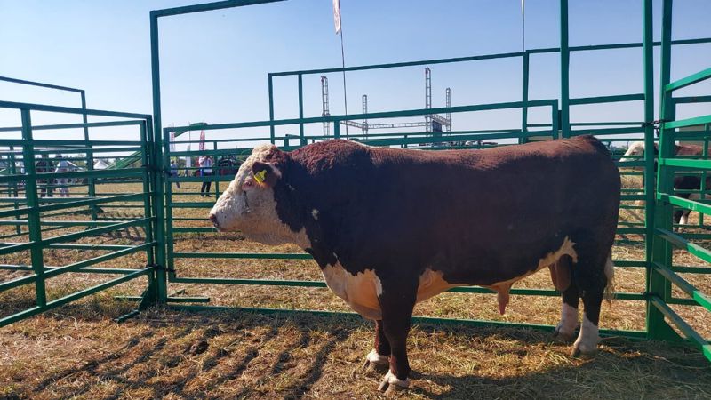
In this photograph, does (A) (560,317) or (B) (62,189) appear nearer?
(A) (560,317)

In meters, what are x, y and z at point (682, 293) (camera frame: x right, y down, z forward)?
(3.80, 1.09, 5.22)

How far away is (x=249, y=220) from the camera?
3381 millimetres

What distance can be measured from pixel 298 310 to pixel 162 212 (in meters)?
1.99

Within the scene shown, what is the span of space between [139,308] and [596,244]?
4610 mm

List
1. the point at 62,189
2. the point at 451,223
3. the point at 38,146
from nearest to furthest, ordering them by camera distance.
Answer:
the point at 451,223, the point at 38,146, the point at 62,189

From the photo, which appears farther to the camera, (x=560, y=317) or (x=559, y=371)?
(x=560, y=317)

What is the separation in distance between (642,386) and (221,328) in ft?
11.8

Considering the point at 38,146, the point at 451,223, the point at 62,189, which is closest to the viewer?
the point at 451,223

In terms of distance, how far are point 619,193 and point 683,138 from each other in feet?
3.15

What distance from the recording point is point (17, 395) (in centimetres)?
329

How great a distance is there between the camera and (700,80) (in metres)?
3.04

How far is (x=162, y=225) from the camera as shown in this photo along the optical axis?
5.21m

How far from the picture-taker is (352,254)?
10.4 feet

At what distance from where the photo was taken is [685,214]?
8148 mm

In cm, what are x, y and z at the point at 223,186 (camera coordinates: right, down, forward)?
(-589, -61, 2000)

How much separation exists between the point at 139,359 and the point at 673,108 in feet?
16.3

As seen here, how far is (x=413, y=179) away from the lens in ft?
10.6

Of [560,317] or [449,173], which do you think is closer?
[449,173]

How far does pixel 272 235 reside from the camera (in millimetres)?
3455

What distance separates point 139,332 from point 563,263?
4012mm

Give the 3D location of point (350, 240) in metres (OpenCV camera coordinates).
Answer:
(-0.03, 0.29, 3.16)

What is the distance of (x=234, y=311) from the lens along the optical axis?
4.88m
